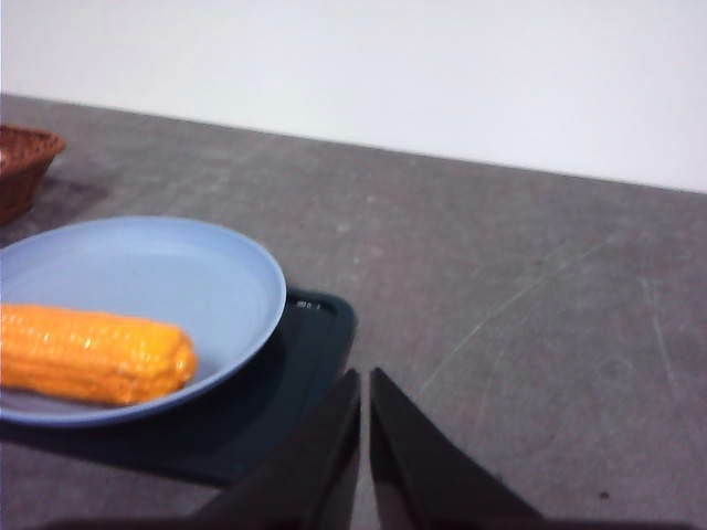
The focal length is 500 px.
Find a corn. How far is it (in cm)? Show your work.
Location: (84, 356)
Opposite edges: (91, 400), (100, 313)
Apparent size = √((100 − 91)² + (400 − 313)²) = 87 px
Actual size ≈ 4.5 cm
Depth = focal length × actual size / apparent size = 500 × 4.5 / 87 = 25.9 cm
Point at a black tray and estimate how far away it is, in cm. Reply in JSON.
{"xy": [212, 438], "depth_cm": 25.6}
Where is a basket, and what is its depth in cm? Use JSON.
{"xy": [28, 149], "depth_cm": 43.6}
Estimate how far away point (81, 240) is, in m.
0.374
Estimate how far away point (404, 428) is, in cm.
8.9
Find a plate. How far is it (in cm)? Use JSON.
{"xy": [192, 275], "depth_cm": 37.7}
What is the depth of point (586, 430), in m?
0.291
